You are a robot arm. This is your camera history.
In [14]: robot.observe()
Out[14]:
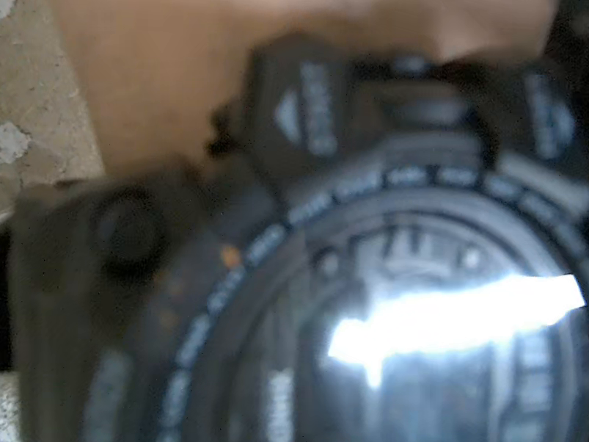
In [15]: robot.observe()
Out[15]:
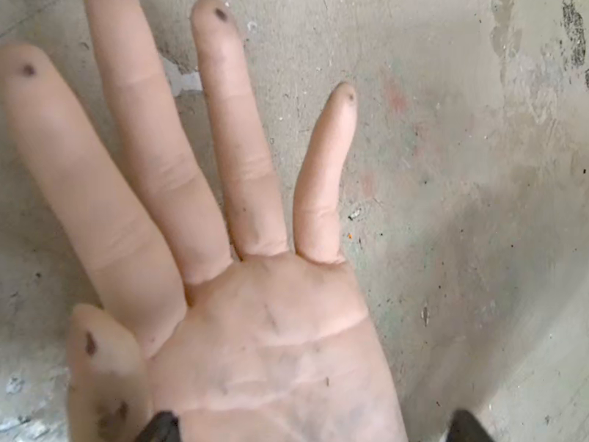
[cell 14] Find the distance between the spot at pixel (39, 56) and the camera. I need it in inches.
6.4 inches.
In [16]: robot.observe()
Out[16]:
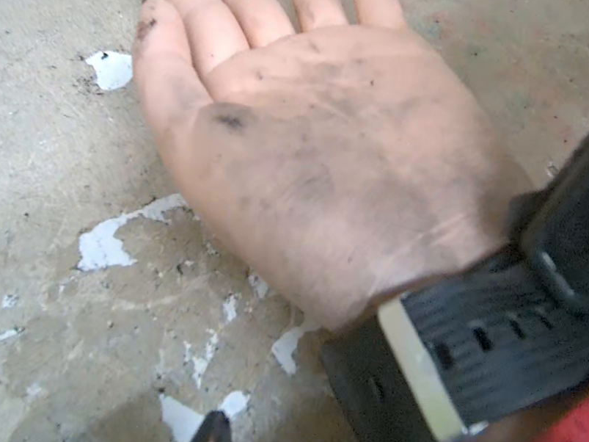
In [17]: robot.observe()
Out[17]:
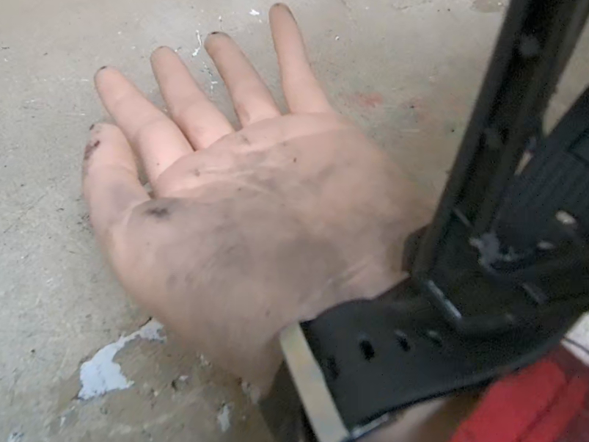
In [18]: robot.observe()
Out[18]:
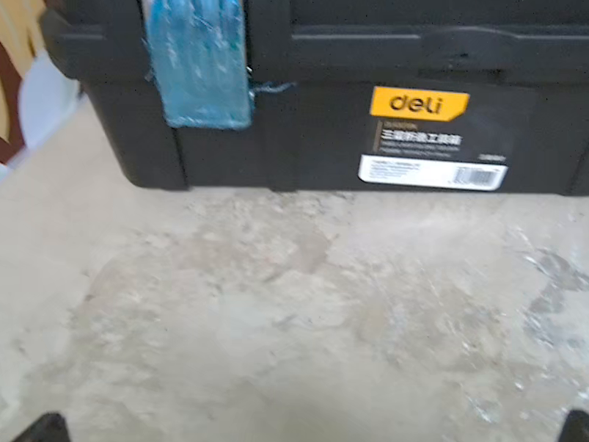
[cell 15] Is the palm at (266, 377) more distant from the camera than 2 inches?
yes
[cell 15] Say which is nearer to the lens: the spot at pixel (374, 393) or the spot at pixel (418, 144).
That's the spot at pixel (374, 393).
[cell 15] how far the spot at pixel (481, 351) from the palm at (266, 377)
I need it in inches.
Best guess: 7.8 inches.
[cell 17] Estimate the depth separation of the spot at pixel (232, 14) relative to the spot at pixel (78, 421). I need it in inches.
Roughly 6.5 inches.
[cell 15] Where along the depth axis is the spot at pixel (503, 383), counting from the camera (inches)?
Roughly 12.2 inches from the viewpoint.
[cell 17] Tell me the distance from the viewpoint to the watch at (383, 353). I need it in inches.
3.6 inches, roughly.
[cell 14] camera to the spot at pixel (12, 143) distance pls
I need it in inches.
It's 6.2 inches away.
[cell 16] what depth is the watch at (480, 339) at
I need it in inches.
Looks like 3.4 inches.
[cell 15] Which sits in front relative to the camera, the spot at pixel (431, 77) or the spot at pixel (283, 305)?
It's the spot at pixel (283, 305).
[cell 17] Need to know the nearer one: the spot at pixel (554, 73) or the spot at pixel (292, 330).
The spot at pixel (554, 73) is nearer.
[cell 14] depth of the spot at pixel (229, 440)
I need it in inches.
It's 2.3 inches away.
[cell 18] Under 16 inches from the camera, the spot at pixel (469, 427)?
yes
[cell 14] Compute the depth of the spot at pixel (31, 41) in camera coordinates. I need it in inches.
6.3 inches from the camera.
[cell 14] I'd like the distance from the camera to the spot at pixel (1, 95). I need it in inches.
Depth: 6.2 inches.
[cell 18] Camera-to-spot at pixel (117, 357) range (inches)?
Its depth is about 10.1 inches.
